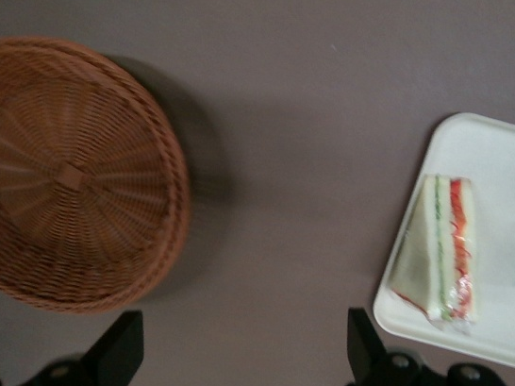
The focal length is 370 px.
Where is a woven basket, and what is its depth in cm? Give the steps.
Location: (92, 198)
Edge pixels: (91, 51), (91, 311)
Span in the image = 311 - 51 = 260 px
Physical span: about 27.6 cm
Distance from the camera = focal length * physical span / span in the image = 370 * 27.6 / 260 = 39.3 cm
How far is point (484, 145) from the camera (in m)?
0.384
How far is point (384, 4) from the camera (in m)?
0.364
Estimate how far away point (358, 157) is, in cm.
39.9
